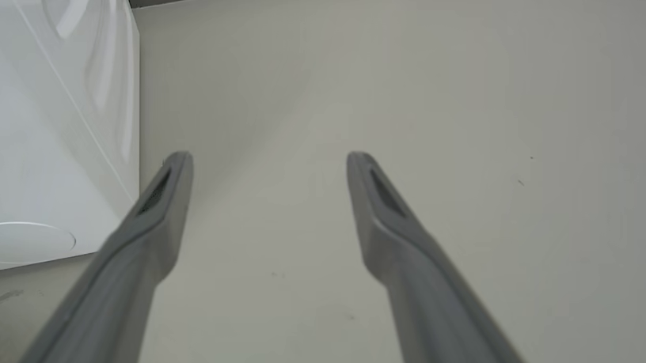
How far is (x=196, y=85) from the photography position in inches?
26.73

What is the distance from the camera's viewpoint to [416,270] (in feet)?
0.272

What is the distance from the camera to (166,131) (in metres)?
0.618

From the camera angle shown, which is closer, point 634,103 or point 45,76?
point 45,76

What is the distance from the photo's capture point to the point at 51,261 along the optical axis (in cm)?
48.3

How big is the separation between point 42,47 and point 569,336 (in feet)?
2.071

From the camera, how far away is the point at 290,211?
0.562 metres

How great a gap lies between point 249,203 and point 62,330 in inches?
19.93

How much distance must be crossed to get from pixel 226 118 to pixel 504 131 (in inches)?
17.89

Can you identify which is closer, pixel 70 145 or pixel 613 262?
pixel 70 145

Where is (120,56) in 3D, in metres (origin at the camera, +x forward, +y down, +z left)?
(0.559, -0.196, 0.317)

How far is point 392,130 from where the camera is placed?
2.148 feet

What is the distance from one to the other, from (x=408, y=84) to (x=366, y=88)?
7.7cm

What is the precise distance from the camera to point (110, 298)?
0.067 meters

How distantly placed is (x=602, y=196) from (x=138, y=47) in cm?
82.2

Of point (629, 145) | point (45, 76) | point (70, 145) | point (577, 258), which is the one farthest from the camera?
point (629, 145)

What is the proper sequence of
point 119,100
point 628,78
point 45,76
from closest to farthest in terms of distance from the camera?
point 45,76 < point 119,100 < point 628,78

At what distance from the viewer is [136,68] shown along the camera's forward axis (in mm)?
665

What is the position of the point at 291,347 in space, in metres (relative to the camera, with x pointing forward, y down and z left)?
(0.471, 0.192, 0.038)

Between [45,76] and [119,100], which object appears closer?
[45,76]

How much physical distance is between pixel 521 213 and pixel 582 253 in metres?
0.085

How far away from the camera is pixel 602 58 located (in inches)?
30.90

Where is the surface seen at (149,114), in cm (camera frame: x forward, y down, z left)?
(63.7, -11.6, 30.2)
